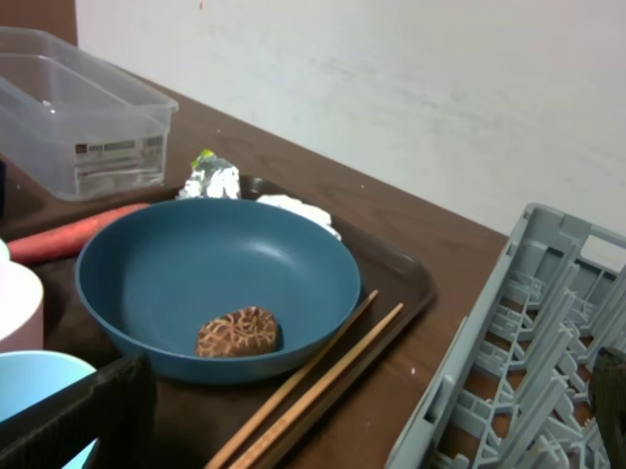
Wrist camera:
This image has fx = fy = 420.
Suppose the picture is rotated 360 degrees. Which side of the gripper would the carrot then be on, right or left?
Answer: left
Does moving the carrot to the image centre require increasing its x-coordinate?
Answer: yes
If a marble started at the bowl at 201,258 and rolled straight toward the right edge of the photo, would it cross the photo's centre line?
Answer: yes
